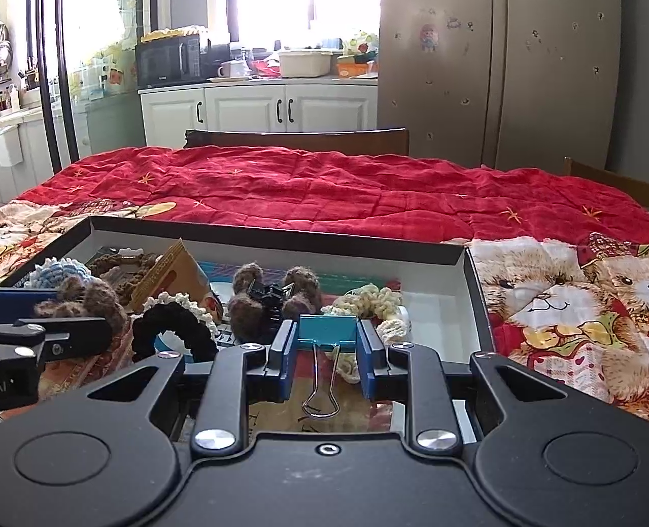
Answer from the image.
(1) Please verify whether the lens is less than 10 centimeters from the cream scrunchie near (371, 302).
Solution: No.
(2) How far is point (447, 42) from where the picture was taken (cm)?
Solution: 107.6 centimeters.
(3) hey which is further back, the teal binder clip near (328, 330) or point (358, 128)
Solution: Point (358, 128).
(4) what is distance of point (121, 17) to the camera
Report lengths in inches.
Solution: 65.1 inches.
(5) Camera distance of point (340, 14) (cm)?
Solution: 179.0 centimeters.
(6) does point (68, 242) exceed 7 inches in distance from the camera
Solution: Yes.
